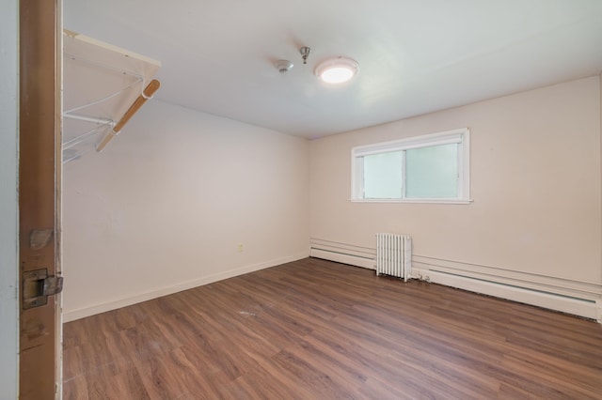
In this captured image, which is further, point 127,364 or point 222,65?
point 222,65

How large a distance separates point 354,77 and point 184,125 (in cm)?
215

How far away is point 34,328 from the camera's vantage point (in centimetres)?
46

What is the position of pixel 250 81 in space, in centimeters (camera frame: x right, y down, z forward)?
(-50, -118, 240)

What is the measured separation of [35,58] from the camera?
451mm

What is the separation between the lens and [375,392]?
1.48 m

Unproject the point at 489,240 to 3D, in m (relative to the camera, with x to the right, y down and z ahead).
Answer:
(2.25, 0.49, 2.89)

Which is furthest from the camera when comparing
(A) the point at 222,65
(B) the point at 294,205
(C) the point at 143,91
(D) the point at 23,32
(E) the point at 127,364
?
(B) the point at 294,205

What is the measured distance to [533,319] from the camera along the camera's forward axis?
7.61ft

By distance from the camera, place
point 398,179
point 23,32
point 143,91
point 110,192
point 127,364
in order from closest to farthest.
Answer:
point 23,32 → point 143,91 → point 127,364 → point 110,192 → point 398,179

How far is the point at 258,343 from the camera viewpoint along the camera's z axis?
199 cm

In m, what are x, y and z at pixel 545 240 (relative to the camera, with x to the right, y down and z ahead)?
(2.59, 0.43, 2.57)

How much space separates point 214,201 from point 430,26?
2.99 meters

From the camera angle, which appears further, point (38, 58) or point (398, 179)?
point (398, 179)

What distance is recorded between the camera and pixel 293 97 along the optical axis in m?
2.79

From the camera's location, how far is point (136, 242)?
108 inches

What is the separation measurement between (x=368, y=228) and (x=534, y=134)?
2.31 metres

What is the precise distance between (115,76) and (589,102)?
3.86 meters

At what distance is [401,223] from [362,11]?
112 inches

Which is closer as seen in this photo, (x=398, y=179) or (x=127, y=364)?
(x=127, y=364)

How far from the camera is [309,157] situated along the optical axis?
4891 mm

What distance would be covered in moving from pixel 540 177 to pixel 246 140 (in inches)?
145

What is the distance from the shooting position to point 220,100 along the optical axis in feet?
9.48
